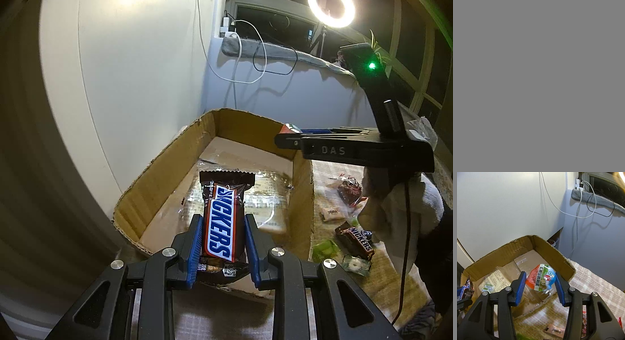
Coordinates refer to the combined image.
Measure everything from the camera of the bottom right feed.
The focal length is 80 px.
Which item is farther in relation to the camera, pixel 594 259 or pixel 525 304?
pixel 594 259

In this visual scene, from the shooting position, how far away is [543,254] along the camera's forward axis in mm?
236

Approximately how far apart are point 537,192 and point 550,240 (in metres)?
0.447

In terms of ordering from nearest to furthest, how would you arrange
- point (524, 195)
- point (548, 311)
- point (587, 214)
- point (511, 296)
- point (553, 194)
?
point (511, 296) < point (548, 311) < point (524, 195) < point (553, 194) < point (587, 214)

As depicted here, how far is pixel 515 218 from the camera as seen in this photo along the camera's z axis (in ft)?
0.828

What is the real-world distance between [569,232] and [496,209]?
583mm

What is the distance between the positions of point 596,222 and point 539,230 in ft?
1.305

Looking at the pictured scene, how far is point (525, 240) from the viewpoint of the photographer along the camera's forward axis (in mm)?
233

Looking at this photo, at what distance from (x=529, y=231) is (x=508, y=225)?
0.386 feet

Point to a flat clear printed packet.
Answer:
(495, 282)

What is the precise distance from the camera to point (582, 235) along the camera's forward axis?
55.2 cm

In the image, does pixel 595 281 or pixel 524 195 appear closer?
pixel 595 281

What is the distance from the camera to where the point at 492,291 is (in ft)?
0.452

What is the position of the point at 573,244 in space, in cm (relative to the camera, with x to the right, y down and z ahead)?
(29.0, -9.9, 67.2)

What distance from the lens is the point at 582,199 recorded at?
35.9 centimetres

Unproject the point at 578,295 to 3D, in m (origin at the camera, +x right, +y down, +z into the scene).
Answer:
(0.038, 0.040, 0.067)

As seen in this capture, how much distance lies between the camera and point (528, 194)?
23.1 centimetres

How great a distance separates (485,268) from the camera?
0.635 feet
